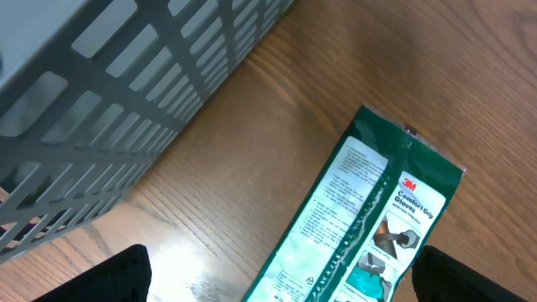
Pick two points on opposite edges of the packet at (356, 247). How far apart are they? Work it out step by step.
True size ≈ 12.9 cm
Opposite edges: (297, 212), (402, 276)
Apparent size = √((402 − 297)² + (276 − 212)²) = 123 px
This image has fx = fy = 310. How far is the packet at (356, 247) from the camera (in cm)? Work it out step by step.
Depth = focal length × true size / apparent size = 310 × 12.9 / 123 = 32.5 cm
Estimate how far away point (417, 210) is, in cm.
33.0
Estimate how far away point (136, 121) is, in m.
0.18
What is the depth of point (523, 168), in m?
0.35
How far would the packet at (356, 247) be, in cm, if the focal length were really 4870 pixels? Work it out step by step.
Depth = focal length × true size / apparent size = 4870 × 12.9 / 123 = 510.8 cm
